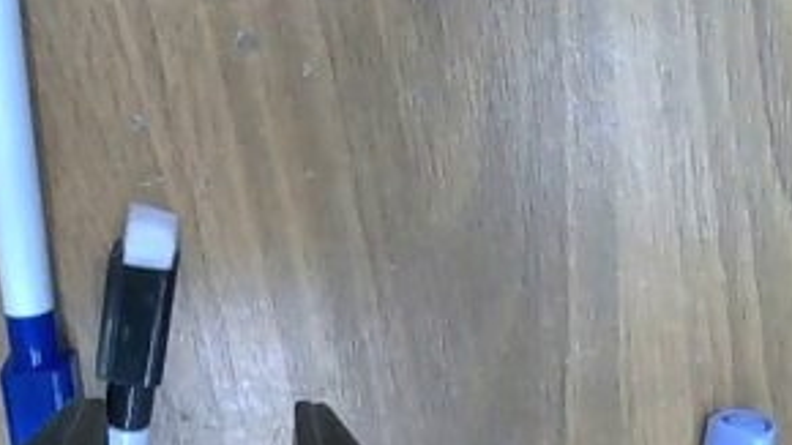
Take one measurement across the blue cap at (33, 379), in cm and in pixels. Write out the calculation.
Real span: about 1.3 cm
Edges: (0, 385), (73, 374)
Span in pixels = sqrt((73 - 0)^2 + (385 - 374)^2) = 74 px
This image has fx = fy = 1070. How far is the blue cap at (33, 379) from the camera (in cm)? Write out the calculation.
Depth = focal length * real span / span in pixels = 1070 * 1.3 / 74 = 18.8 cm
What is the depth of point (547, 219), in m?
0.196
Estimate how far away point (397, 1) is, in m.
0.182
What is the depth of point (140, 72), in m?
0.185
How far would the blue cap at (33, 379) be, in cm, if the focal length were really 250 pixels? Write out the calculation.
Depth = focal length * real span / span in pixels = 250 * 1.3 / 74 = 4.4 cm
